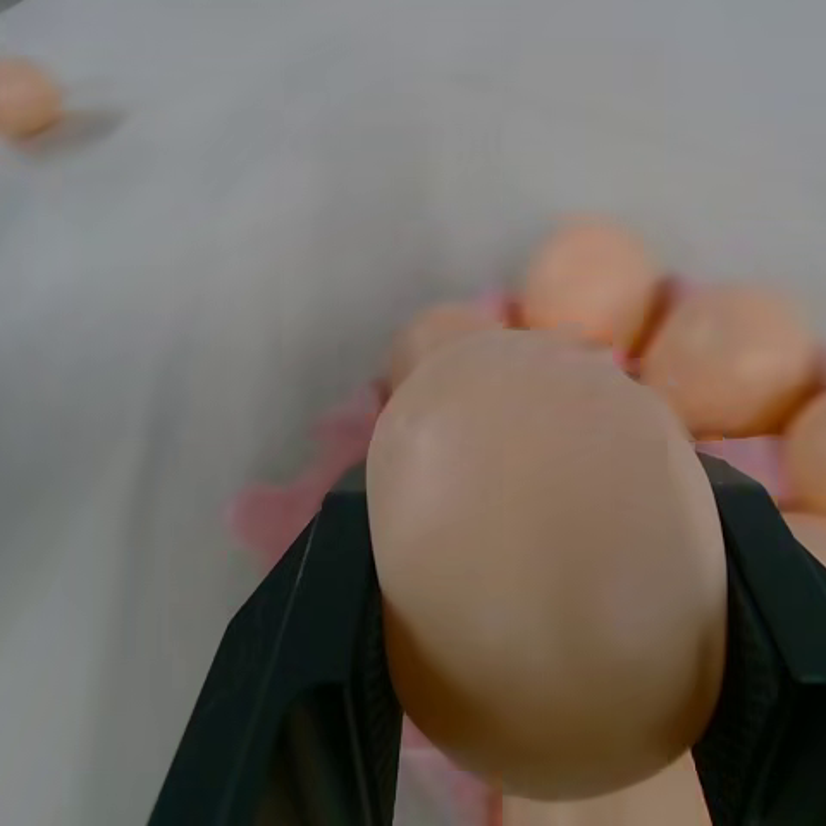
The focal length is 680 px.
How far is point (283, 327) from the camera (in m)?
0.27
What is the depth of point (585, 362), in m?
0.08
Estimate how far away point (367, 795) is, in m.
0.06
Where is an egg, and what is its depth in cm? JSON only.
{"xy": [546, 523], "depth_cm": 6.4}
